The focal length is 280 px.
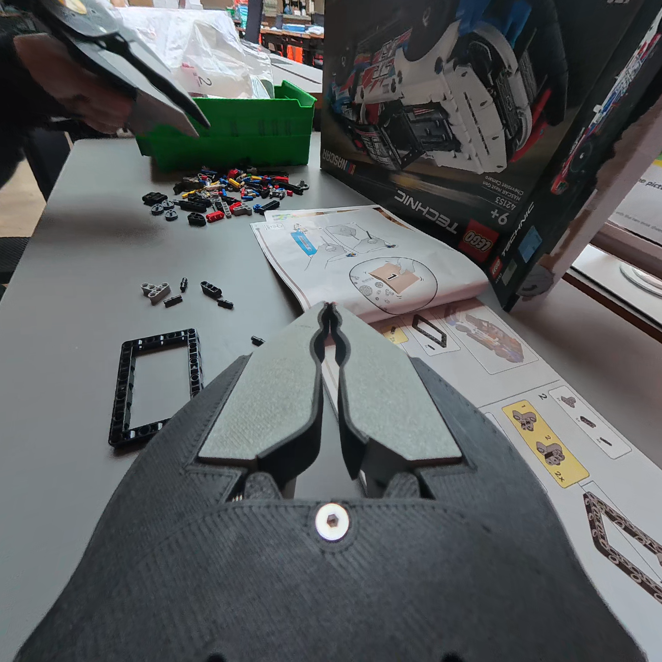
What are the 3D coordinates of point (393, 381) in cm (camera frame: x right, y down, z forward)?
(1.9, 1.6, 8.6)

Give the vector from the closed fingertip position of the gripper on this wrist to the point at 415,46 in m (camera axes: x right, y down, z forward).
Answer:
(0.096, -0.306, 0.160)

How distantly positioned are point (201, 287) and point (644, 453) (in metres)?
0.390

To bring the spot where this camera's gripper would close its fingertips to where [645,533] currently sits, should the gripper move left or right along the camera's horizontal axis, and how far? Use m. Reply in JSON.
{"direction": "right", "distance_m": 0.185}

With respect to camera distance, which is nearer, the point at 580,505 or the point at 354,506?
the point at 354,506

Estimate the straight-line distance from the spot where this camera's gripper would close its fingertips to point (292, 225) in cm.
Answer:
27.5

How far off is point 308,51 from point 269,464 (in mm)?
4859

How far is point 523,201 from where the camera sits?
282 mm

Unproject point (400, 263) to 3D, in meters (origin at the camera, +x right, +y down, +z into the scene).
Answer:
(0.071, -0.070, 0.287)

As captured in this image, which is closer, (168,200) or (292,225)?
(292,225)

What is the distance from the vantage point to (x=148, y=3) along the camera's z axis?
330.9 centimetres

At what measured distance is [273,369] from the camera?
9.0cm

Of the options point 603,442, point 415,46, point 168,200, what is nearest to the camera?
point 603,442

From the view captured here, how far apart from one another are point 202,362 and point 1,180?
0.358 metres

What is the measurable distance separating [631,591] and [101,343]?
380mm

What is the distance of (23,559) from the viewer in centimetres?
14.0

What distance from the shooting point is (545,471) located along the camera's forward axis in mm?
183

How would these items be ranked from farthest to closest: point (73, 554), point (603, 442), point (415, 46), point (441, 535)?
point (415, 46) → point (603, 442) → point (73, 554) → point (441, 535)

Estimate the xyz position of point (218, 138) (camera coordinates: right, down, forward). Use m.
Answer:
(-0.189, -0.323, 0.466)

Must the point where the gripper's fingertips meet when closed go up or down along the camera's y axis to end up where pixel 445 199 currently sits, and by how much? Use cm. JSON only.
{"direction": "up", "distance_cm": 15.4}

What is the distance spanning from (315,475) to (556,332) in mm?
273

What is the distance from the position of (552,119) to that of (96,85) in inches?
17.91

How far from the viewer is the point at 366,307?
243mm

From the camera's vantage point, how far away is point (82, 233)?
0.338 meters

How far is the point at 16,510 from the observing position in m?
0.154

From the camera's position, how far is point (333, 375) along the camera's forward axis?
22.1 cm

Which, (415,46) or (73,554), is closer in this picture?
(73,554)
